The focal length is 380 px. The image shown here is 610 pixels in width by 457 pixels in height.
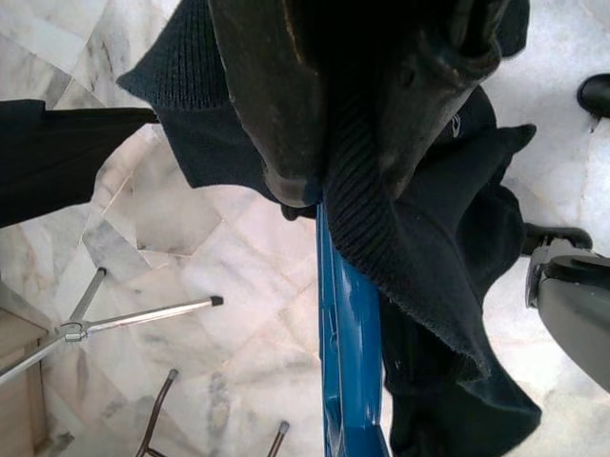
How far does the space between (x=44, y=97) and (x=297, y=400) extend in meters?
1.189

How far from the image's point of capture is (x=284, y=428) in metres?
1.090

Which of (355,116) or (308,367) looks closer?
(355,116)

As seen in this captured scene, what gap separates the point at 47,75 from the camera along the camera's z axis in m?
1.132

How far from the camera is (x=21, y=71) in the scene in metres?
1.166

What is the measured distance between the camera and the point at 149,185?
3.529 feet

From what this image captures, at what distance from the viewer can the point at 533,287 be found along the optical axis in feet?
1.544

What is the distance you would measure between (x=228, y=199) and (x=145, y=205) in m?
0.282

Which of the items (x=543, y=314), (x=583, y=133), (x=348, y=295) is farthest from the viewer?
(x=583, y=133)

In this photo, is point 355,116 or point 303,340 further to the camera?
point 303,340

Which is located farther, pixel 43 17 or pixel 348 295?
pixel 43 17

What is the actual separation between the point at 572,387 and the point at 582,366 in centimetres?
57.4

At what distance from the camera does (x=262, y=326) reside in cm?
104.6

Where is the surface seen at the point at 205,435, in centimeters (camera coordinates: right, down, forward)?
(-32.6, 65.2, 122.8)

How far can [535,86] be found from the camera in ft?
2.225

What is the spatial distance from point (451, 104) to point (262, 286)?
0.979 meters

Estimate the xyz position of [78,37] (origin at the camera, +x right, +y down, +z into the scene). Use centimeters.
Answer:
(-63.7, -55.8, 105.4)

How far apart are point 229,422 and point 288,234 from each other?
65.4 centimetres

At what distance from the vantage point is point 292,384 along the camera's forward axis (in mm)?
1058

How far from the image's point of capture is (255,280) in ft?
3.345

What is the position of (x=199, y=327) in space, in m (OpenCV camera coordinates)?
(-0.314, 0.272, 1.125)

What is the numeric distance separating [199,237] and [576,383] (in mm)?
939

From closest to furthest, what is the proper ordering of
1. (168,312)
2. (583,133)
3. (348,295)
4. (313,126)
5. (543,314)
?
(313,126) → (348,295) → (543,314) → (583,133) → (168,312)
